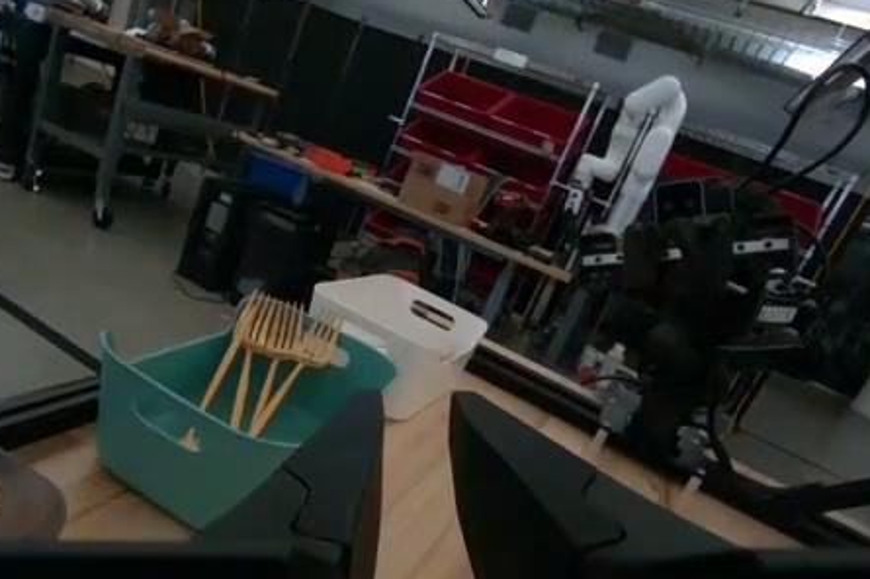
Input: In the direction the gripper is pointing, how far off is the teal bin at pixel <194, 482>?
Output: Approximately 6.8in.
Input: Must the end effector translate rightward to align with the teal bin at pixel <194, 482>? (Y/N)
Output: N
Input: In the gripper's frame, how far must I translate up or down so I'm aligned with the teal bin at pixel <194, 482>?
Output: Down: 5.2in.
